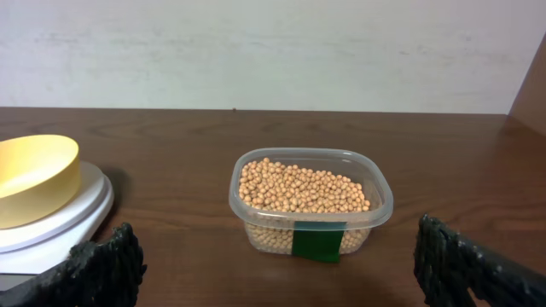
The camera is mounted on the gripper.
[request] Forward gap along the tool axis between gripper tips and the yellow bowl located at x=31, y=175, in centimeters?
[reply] 21.0 centimeters
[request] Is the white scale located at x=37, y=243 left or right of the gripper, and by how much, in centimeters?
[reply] Left: 22.8 centimeters
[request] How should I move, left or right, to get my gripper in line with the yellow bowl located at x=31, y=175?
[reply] Left
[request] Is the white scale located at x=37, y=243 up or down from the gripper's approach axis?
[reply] Down
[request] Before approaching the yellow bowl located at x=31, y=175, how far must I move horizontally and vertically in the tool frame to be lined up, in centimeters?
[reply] Left: 28.5 centimeters; down: 8.9 centimeters
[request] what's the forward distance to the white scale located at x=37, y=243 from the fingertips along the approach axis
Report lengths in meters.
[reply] 0.132 meters
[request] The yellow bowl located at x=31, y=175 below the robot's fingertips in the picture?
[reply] No
